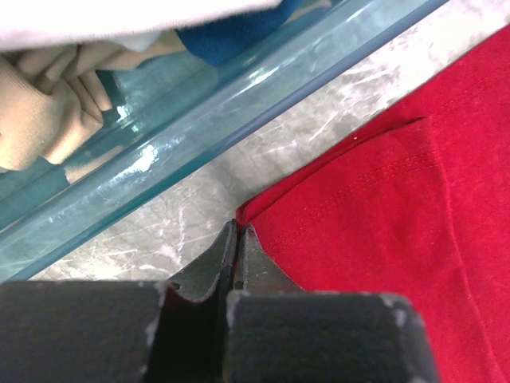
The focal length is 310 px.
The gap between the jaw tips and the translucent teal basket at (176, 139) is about 79 mm.
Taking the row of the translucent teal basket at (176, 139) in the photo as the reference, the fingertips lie below it.
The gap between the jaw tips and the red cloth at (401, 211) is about 98 mm.
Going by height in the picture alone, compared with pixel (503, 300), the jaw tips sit higher.
